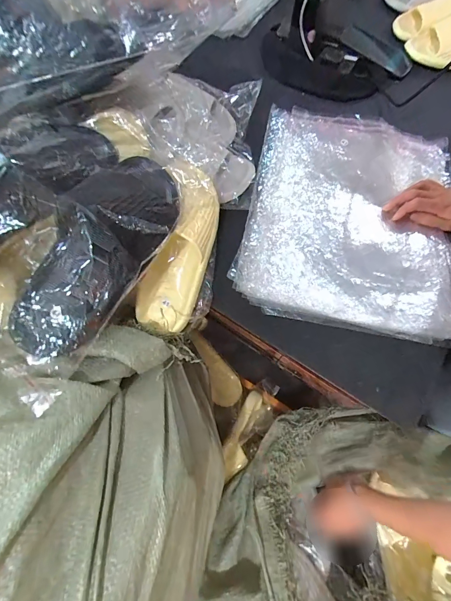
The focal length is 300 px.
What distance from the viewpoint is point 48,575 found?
0.261 meters

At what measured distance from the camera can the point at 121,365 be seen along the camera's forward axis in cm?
36.7

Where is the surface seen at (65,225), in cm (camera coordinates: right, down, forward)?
(-17.2, -8.0, 32.1)

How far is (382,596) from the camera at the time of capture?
0.459 m

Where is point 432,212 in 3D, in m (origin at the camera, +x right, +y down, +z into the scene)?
(0.339, -0.144, 0.490)

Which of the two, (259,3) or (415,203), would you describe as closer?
(415,203)

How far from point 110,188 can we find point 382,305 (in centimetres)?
39.2

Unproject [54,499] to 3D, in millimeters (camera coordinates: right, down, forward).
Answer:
(-162, 188, 283)

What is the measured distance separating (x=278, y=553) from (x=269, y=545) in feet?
0.055

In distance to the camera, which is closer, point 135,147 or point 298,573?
point 135,147

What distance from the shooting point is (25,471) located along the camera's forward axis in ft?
0.904

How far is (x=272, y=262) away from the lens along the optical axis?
0.447 meters

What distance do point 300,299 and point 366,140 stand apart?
14.24 inches

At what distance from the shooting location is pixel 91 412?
0.319 meters

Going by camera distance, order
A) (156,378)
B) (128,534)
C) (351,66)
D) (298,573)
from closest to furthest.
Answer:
(128,534)
(156,378)
(298,573)
(351,66)

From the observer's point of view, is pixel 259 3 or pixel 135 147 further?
pixel 259 3

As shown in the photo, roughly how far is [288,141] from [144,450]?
1.772 feet

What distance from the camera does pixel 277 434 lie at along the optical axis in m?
0.634

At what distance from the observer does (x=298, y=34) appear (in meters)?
0.628

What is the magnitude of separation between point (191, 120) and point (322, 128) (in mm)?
250

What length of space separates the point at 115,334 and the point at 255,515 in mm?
416

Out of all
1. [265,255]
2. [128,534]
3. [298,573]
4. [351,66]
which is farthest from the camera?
[351,66]

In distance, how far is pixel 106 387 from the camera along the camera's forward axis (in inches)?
13.82
